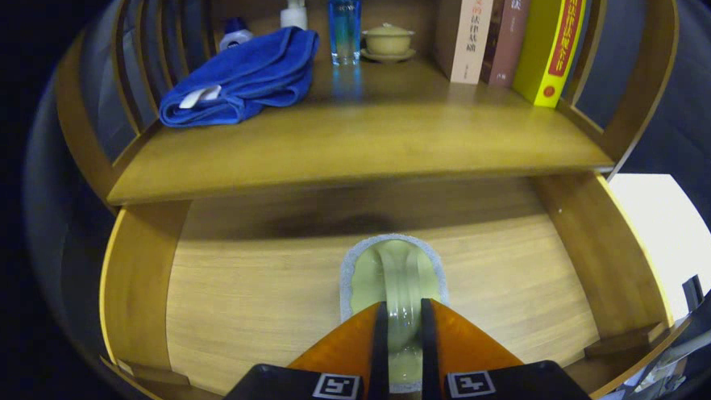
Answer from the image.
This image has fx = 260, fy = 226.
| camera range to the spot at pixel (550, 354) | 6.6 in |
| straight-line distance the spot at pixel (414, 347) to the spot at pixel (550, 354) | 7.6 in |
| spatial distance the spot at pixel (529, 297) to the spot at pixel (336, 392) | 10.0 in |
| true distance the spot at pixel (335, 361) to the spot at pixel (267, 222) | 10.0 in |
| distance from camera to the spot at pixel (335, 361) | 3.2 in |
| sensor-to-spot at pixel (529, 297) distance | 8.6 in |
